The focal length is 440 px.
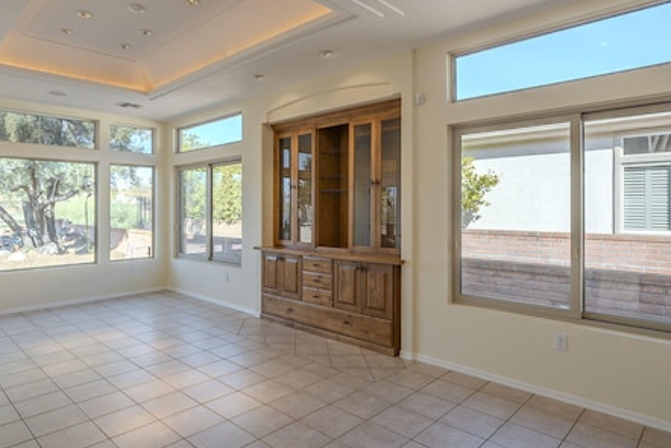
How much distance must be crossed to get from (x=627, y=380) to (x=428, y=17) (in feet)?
9.66

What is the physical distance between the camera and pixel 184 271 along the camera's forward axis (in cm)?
702

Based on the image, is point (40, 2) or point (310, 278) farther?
point (310, 278)

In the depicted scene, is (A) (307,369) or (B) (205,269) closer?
(A) (307,369)

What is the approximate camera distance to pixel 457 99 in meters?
4.02

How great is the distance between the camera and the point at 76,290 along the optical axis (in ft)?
20.6

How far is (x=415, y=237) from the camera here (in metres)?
4.28

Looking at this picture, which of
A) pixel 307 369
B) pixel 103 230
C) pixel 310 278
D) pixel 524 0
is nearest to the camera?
pixel 524 0

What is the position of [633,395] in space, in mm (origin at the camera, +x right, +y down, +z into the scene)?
(1975, 1140, 3240)

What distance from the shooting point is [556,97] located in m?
3.49

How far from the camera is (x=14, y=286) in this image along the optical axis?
5651 mm

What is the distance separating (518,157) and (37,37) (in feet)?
15.5

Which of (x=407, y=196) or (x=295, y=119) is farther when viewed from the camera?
(x=295, y=119)

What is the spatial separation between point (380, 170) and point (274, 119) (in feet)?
5.62

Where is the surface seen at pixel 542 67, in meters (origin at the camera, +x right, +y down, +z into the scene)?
(1.59, -1.22, 3.58)

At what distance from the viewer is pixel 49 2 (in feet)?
11.4

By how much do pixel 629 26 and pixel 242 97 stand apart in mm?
4147

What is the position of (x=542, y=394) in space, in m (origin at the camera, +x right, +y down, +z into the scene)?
(1.55, 1.28, 3.60)

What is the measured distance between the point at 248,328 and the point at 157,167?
3549 mm

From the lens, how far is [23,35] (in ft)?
13.4

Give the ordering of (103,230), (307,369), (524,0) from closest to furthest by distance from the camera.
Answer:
(524,0)
(307,369)
(103,230)

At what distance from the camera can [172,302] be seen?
6.42 metres

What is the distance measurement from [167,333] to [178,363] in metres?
1.03
